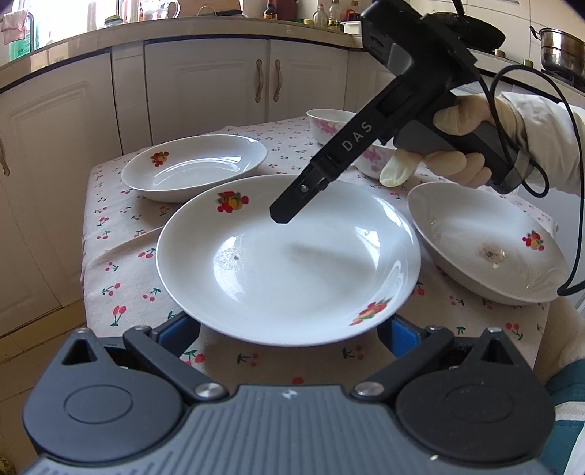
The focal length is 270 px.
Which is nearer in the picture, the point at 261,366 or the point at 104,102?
the point at 261,366

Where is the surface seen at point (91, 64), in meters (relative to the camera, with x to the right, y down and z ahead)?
(-0.466, -0.427, 0.403)

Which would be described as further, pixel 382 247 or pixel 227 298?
pixel 382 247

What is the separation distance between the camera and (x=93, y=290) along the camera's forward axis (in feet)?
0.564

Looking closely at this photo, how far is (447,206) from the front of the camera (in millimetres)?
253

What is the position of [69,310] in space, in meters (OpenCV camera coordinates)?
(-0.717, 0.210, 0.654)

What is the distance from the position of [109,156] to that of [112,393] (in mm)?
719

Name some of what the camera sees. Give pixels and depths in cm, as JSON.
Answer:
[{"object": "plate", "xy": [289, 259], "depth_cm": 19.5}, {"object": "desk", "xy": [121, 255], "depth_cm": 20.3}]

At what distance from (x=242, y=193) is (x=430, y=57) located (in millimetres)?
177

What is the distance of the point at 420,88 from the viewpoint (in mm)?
120

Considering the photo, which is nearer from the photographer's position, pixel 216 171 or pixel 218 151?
pixel 216 171

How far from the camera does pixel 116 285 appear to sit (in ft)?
0.575

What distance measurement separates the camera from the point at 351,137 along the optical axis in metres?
0.138

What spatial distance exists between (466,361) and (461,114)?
0.476ft

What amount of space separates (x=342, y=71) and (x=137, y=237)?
1.006 m

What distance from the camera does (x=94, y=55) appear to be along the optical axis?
15.40 inches

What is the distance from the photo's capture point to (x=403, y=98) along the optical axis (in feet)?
0.407

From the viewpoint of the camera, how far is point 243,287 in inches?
6.80
